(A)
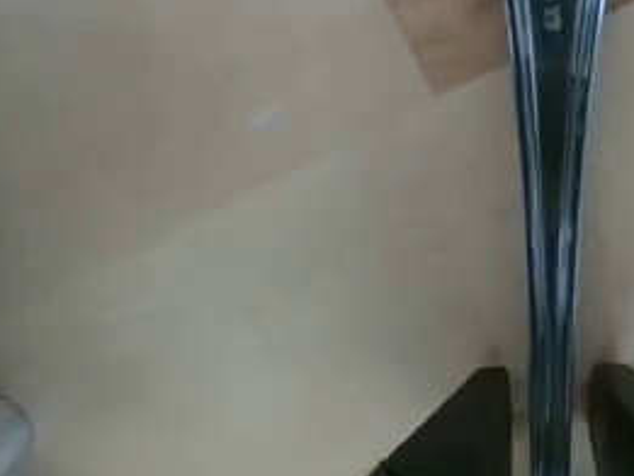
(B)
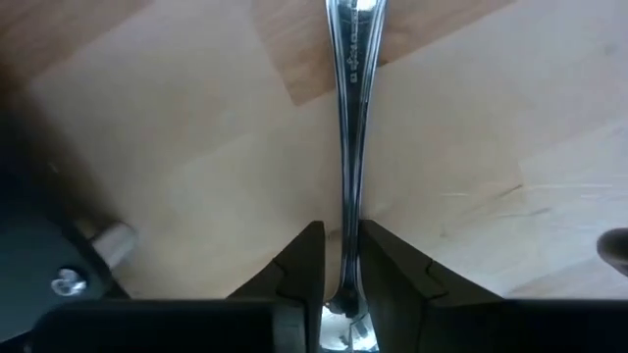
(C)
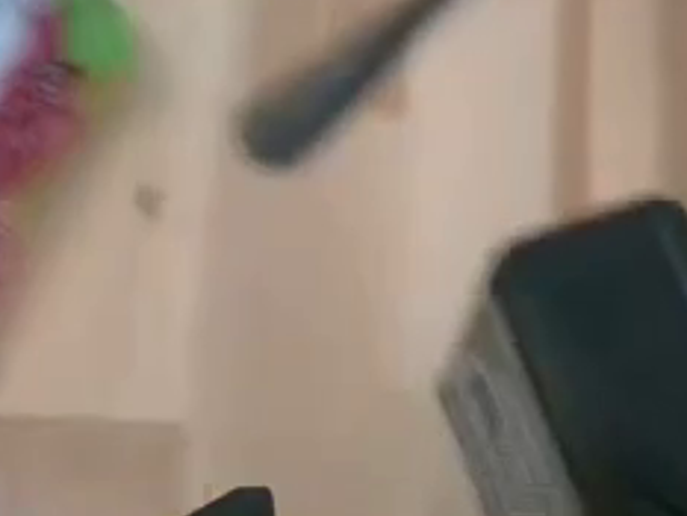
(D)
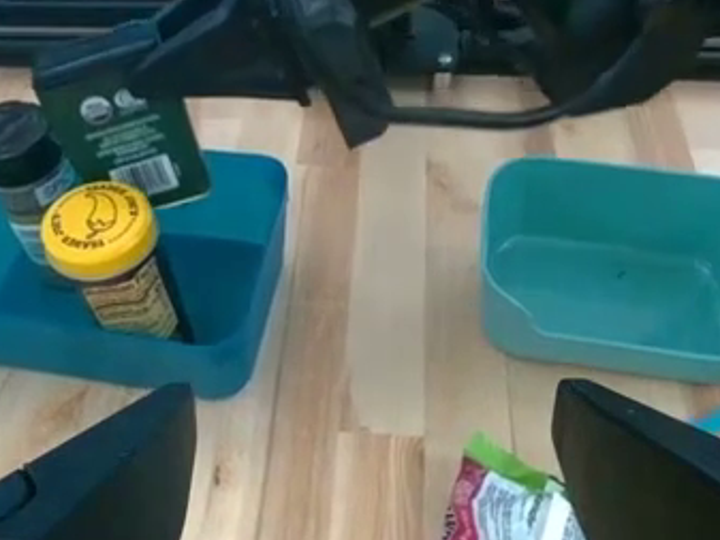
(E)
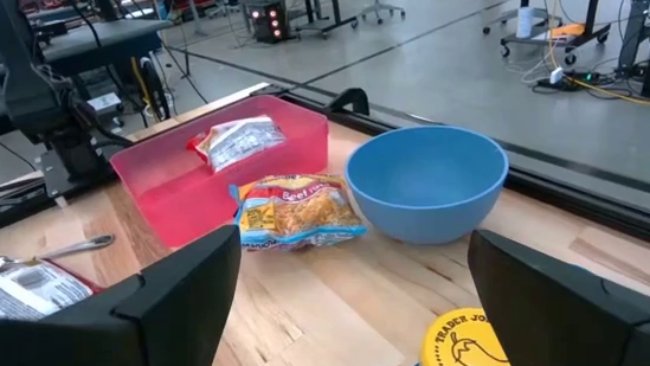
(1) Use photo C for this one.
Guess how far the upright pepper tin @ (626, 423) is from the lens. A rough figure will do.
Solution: 12 cm
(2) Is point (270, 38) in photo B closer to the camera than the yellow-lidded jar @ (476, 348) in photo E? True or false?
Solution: true
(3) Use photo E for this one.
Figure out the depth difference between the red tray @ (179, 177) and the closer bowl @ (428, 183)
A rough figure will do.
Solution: 15 cm
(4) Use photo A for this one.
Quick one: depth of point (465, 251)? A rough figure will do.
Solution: 10 cm
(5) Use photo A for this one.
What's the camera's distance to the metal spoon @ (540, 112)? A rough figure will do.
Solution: 8 cm
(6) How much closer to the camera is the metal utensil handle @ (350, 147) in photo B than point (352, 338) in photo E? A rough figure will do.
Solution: 21 cm
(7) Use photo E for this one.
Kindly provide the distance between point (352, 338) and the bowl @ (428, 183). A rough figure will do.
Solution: 20 cm
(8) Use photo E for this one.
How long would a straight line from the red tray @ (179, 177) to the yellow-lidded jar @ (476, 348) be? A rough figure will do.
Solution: 51 cm
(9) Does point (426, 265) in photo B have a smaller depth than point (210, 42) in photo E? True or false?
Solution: true
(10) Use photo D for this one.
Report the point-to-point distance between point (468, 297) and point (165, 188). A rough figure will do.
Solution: 18 cm
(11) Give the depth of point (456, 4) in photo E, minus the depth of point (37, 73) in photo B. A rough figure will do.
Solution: 486 cm
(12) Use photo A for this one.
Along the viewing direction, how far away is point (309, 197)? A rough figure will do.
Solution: 10 cm
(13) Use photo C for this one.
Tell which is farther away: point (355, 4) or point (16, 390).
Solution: point (355, 4)
